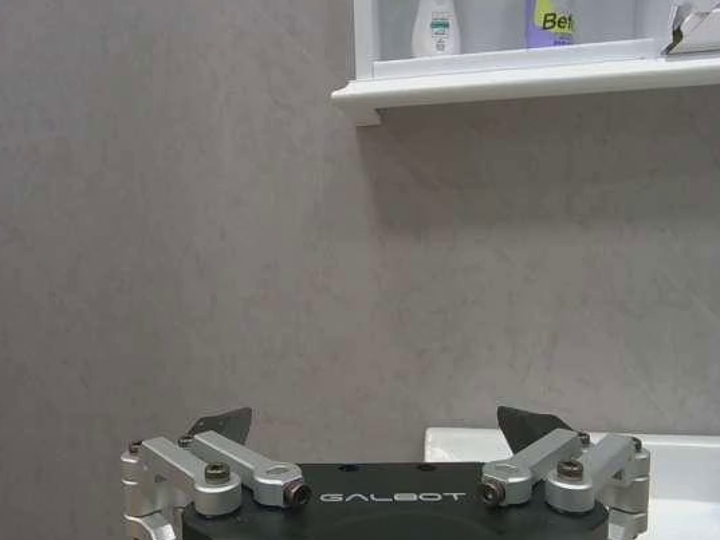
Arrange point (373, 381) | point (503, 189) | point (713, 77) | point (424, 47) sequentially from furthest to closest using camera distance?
point (373, 381)
point (503, 189)
point (424, 47)
point (713, 77)

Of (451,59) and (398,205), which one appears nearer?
(451,59)

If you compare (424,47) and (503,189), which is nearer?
(424,47)

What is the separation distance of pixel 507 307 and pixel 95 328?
540 millimetres

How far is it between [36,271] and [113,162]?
0.626ft

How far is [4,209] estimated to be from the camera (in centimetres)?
70.9

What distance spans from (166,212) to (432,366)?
15.27 inches

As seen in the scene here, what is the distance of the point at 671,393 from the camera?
590 millimetres

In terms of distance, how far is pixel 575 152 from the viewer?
0.584m

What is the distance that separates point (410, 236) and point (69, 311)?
477mm

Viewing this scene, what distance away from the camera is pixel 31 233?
70.6cm

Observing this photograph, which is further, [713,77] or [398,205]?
[398,205]

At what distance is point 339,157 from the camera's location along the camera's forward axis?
2.062 feet

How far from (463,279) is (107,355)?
48.5 centimetres

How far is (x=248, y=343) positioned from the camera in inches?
26.40

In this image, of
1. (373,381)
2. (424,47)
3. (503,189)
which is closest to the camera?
(424,47)

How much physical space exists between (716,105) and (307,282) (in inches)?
18.93

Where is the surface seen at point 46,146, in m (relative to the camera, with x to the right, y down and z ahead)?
(-0.415, -0.163, 0.691)

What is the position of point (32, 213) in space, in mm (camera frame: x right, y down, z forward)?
(-444, -76, 703)

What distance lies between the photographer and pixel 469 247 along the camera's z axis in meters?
0.612

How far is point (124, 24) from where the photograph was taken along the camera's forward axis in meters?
0.659

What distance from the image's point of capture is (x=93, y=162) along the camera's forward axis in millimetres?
683

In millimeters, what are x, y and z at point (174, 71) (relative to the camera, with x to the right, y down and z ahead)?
(-229, -245, 655)
